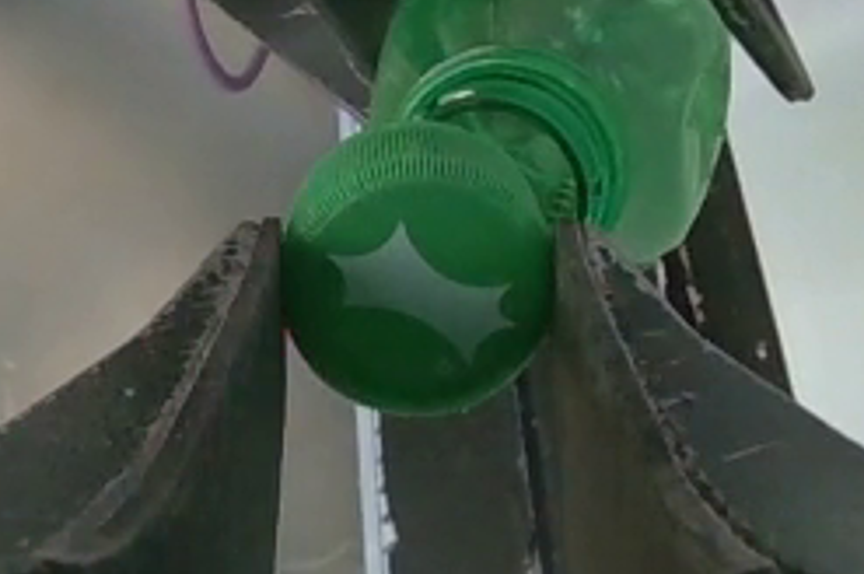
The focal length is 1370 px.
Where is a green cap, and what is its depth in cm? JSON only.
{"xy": [414, 271], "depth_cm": 14.1}
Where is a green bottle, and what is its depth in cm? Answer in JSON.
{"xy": [554, 61], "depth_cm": 18.5}
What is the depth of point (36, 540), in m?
0.07
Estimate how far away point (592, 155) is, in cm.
18.0
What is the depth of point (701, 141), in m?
0.21
